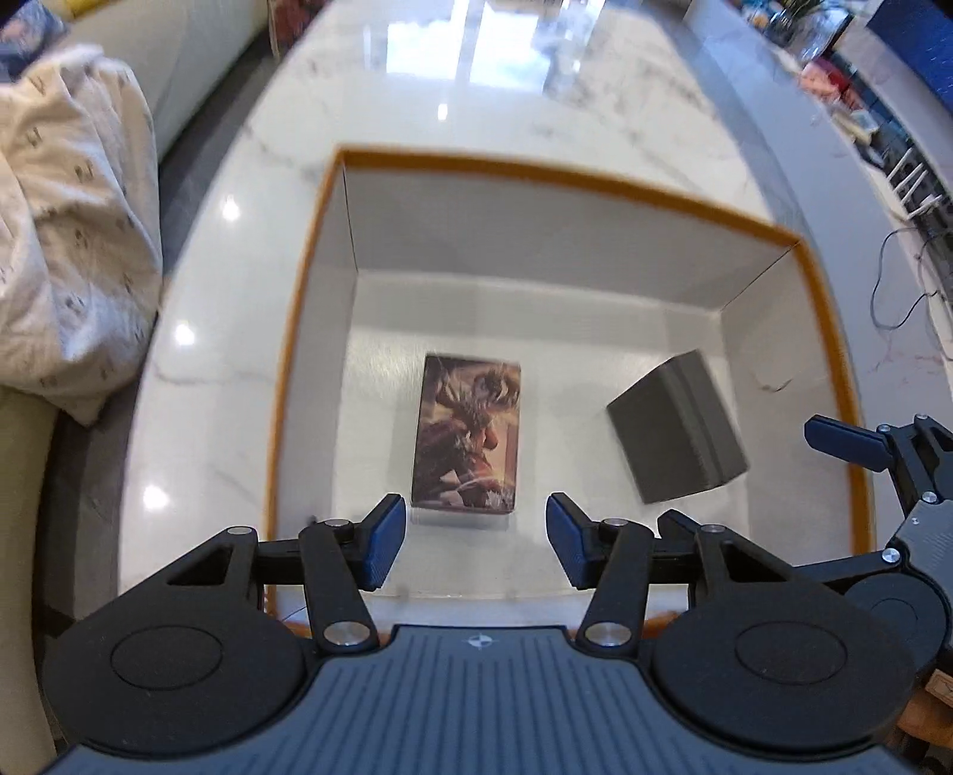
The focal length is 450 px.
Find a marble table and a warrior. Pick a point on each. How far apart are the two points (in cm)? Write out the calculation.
Marble table: pixel (507, 78), depth ≈ 41.0 cm
Warrior: pixel (468, 438), depth ≈ 23.3 cm
Gap across the image ≈ 38.6 cm
Depth gap = 41.0 - 23.3 = 17.7 cm
Straight-line distance = √(gap across the image² + depth gap²) = √(38.6² + 17.7²) = 42.5 cm
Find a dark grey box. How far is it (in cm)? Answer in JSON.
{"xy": [679, 427], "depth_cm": 22.1}
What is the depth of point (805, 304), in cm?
23.3
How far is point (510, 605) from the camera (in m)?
0.24
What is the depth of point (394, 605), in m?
0.23
